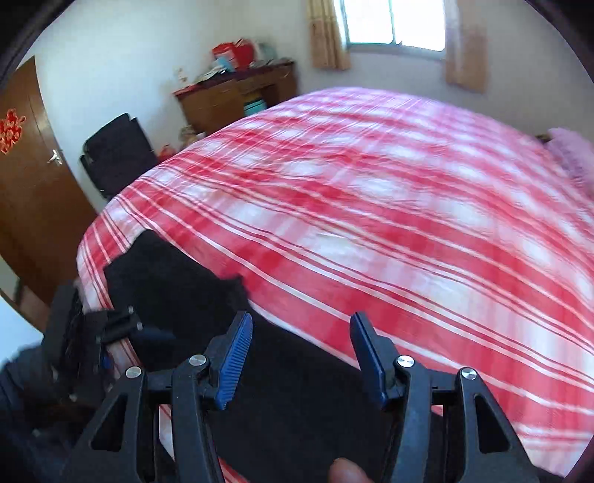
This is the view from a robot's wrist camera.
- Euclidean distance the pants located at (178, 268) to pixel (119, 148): 189.4 centimeters
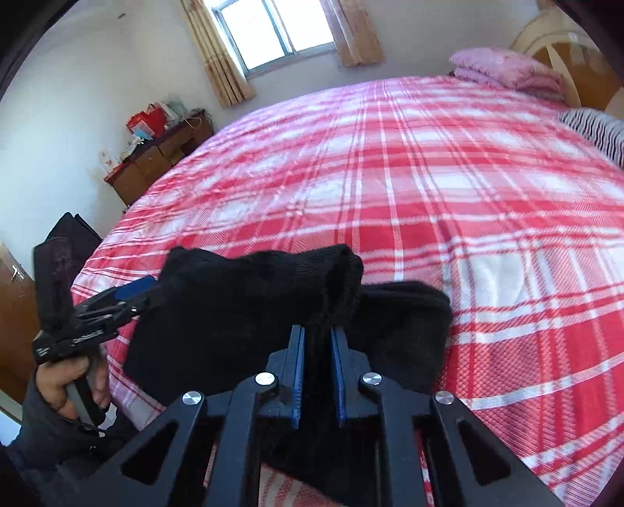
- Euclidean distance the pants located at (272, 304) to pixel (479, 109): 67.8 centimeters
